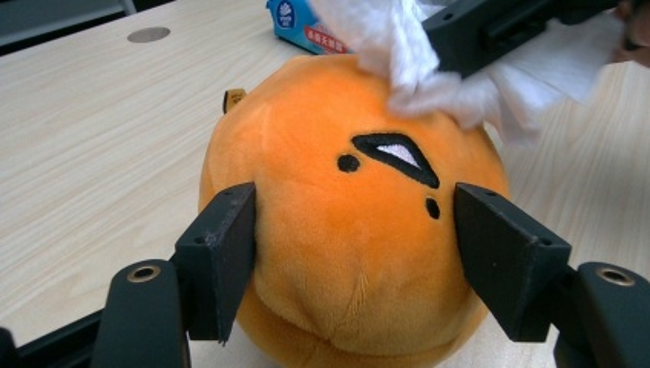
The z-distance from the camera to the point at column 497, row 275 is 7.5 centimetres.
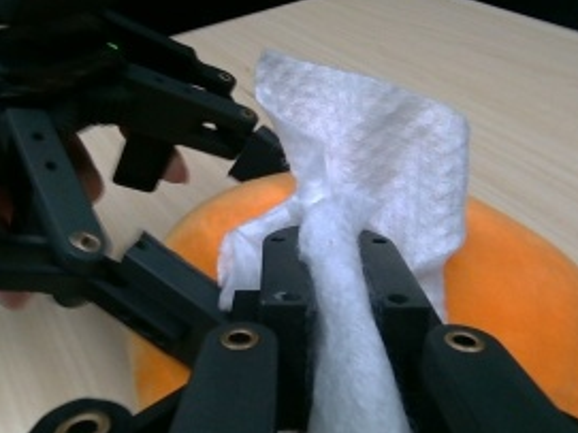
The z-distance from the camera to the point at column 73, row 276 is 10.7 centimetres.
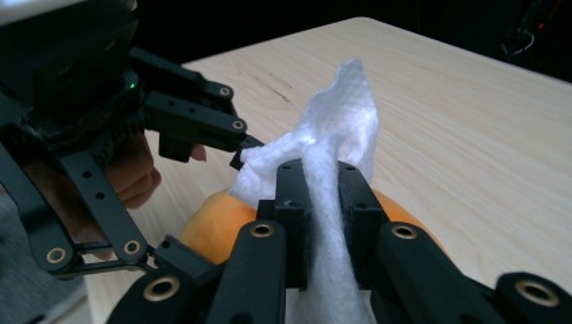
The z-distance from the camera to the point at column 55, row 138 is 11.2 centimetres.
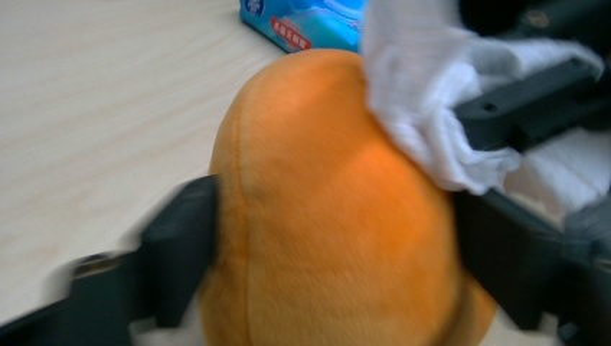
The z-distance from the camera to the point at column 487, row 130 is 7.6 centimetres.
